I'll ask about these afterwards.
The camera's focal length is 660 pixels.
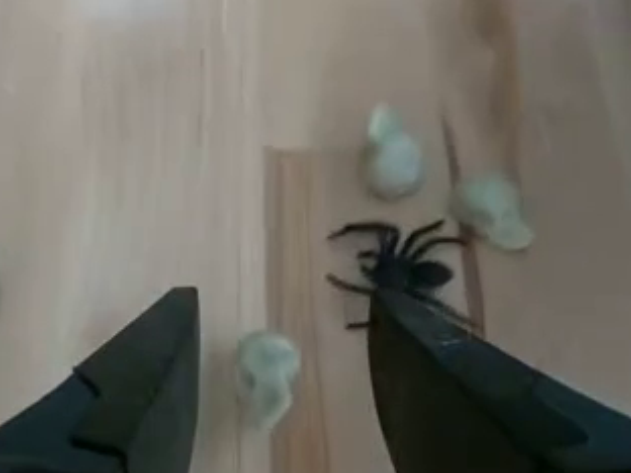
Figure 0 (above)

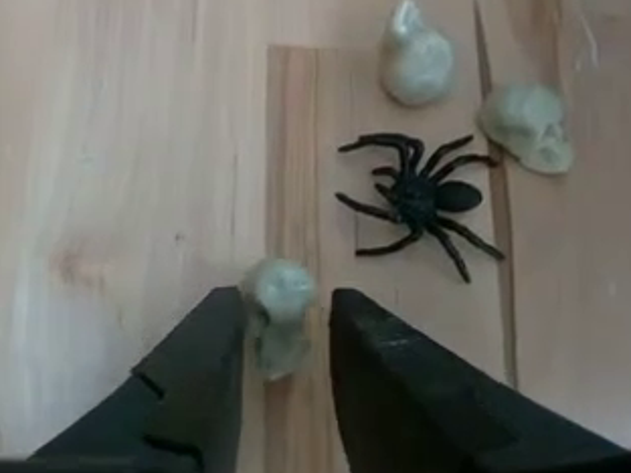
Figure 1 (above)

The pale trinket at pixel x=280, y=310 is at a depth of 10.8 cm.
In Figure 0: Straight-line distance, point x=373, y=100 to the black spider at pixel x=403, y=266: 4.3 cm.
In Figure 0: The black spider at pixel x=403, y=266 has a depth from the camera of 14.5 cm.
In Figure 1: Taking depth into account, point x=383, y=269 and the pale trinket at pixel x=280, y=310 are 2.3 cm apart.
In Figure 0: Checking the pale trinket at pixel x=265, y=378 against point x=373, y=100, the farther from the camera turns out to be point x=373, y=100.
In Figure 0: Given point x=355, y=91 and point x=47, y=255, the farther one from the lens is point x=355, y=91.
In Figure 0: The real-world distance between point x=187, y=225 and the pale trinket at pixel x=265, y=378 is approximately 3.7 cm.
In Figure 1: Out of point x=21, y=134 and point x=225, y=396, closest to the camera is point x=225, y=396.
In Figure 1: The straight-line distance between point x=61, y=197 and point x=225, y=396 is 5.5 cm.
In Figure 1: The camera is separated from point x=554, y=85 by 13.9 cm.
